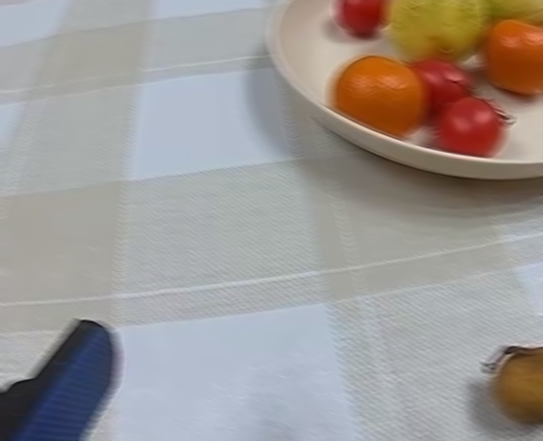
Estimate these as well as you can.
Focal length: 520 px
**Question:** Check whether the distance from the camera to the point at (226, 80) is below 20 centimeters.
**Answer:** no

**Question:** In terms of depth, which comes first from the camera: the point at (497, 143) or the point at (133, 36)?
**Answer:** the point at (497, 143)

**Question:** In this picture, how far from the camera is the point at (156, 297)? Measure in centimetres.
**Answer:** ~23 centimeters

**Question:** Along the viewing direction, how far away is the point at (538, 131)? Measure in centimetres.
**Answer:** ~28 centimeters

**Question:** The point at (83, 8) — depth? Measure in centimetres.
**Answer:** ~43 centimeters

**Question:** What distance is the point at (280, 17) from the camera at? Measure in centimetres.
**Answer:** ~33 centimeters

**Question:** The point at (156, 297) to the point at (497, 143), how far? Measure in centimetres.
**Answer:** ~19 centimeters

